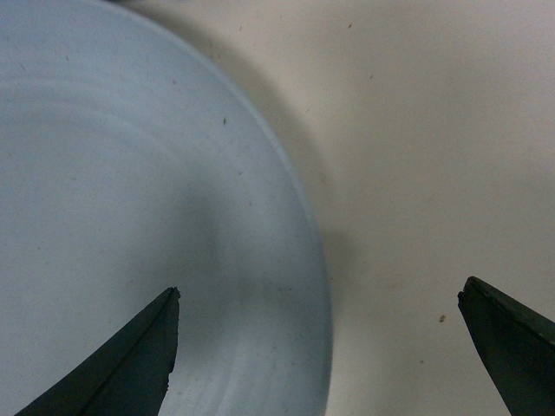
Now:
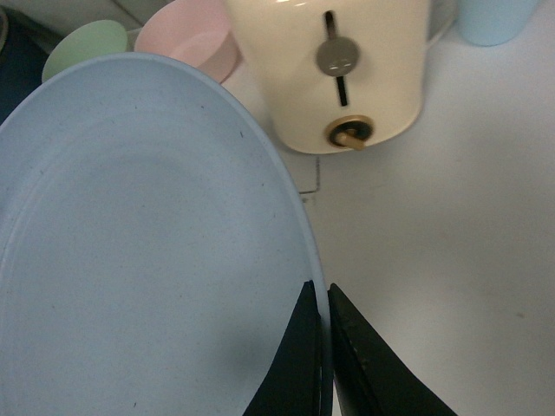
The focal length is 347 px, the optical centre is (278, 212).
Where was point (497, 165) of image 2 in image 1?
[416, 29]
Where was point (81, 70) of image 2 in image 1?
out of view
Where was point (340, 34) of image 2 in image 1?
out of view
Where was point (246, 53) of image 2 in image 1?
out of view
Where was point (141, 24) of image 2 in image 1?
out of view
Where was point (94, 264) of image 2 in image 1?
out of view
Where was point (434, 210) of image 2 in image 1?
[299, 120]
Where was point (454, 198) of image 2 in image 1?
[338, 94]
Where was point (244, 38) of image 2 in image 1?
out of view
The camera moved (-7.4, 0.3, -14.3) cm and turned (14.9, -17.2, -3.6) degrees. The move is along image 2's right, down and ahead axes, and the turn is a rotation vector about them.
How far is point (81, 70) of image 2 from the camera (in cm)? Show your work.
Match in image 1: out of view, so can't triangulate
Depth by eye ≈ 14.7 cm
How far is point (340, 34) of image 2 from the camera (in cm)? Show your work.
Match in image 1: out of view, so can't triangulate
Depth by eye ≈ 19.0 cm
